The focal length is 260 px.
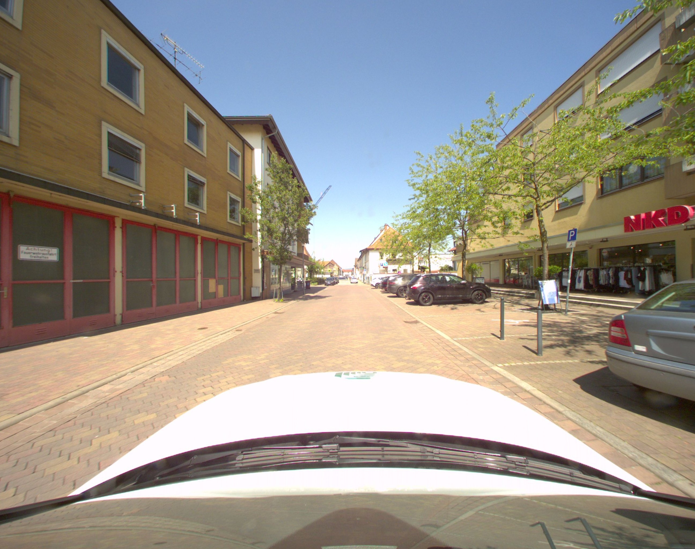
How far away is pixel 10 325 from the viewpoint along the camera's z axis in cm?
591

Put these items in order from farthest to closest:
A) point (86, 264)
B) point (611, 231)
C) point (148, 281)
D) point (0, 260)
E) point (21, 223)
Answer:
point (611, 231) > point (148, 281) > point (86, 264) > point (21, 223) > point (0, 260)

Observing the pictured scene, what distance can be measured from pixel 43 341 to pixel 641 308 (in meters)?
11.6

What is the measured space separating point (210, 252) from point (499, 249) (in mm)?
19509

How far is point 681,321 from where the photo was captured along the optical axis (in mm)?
2446

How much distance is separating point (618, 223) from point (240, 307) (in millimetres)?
17420

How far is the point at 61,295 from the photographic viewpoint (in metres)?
6.88

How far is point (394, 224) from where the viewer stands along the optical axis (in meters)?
33.6

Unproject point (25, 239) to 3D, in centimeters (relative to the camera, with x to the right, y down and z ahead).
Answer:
(-780, -79, 621)

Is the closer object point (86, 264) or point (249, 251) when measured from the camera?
point (86, 264)

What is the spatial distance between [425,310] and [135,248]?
11.3m

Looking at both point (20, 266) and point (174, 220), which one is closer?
point (20, 266)

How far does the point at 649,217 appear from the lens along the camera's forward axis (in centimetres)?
943

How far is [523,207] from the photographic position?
16812 mm

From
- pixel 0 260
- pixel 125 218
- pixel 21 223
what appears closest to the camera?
pixel 0 260

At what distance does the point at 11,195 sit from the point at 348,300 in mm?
13141

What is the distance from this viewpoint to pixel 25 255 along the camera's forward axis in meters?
6.19

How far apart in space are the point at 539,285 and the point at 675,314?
8319mm

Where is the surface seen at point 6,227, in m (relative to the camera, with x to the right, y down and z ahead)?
(-7.83, -1.00, 5.88)

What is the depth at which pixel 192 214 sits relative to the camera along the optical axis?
11.6 m

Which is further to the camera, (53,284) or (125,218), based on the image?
(125,218)

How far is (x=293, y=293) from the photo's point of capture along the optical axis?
24173 mm

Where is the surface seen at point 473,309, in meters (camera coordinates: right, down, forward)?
(5.13, 1.53, 11.03)
